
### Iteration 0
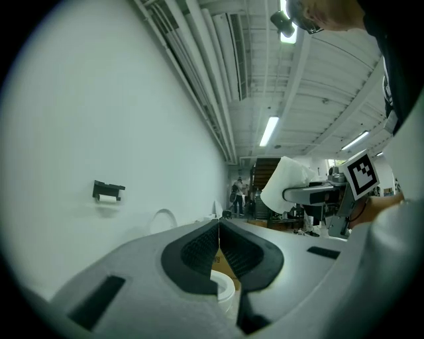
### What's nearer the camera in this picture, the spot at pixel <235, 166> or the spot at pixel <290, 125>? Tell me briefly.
the spot at pixel <290, 125>


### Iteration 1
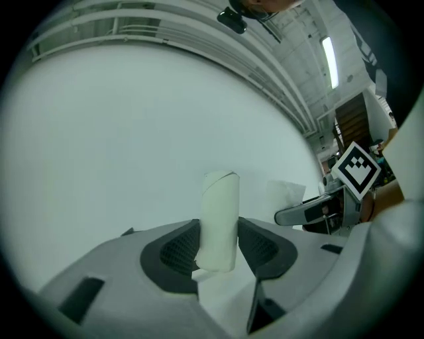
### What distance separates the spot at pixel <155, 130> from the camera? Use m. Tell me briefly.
I'd estimate 0.31 m.

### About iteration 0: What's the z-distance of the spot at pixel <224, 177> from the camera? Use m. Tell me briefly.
Approximately 3.94 m.

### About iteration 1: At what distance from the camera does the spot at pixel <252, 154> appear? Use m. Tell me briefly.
The depth is 0.54 m.

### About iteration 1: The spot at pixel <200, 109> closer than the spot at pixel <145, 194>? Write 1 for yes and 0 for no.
0

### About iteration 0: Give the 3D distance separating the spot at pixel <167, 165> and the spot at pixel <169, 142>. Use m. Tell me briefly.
Straight line: 0.27 m.

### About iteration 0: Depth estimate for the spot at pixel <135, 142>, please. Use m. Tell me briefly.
It's 0.66 m away.

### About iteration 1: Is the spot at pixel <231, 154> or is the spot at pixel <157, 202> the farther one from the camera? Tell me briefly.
Looks like the spot at pixel <231, 154>.

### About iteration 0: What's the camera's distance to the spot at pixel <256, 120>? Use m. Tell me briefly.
About 2.23 m.

